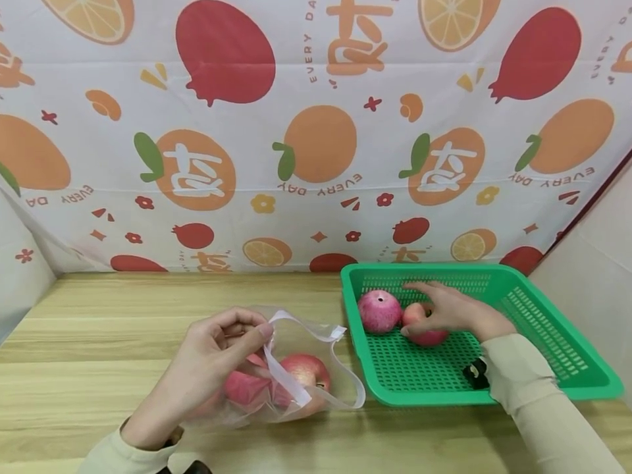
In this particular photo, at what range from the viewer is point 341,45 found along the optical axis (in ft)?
1.22

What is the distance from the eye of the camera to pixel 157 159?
0.45m

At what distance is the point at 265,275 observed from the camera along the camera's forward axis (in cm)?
68.8

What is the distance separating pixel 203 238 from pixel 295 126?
0.958 ft

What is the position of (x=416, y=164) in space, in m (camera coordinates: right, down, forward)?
(0.163, -0.132, 0.517)

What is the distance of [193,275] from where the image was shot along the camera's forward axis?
0.65 m

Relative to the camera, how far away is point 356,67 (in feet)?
1.28

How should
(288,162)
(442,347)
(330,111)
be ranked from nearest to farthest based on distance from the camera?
1. (330,111)
2. (288,162)
3. (442,347)

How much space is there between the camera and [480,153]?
1.748ft

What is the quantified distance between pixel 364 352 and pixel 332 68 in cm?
41.2

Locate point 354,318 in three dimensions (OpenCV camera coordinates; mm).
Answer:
(57, 138, 476)

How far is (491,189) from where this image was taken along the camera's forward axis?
0.59 metres

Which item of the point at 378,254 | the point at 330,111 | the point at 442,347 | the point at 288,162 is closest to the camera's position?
the point at 330,111

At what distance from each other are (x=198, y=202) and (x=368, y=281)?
1.140ft

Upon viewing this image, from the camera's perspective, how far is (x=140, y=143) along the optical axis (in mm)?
430

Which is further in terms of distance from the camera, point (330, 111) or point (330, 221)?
point (330, 221)

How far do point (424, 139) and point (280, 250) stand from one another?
0.34m

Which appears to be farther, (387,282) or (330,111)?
(387,282)

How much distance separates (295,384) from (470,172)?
47.6 centimetres

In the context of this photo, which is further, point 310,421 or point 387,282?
point 387,282

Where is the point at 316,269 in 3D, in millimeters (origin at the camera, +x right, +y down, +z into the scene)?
(-1, 80, 689)

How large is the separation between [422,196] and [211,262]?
43.6cm

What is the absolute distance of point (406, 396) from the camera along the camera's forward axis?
1.435ft
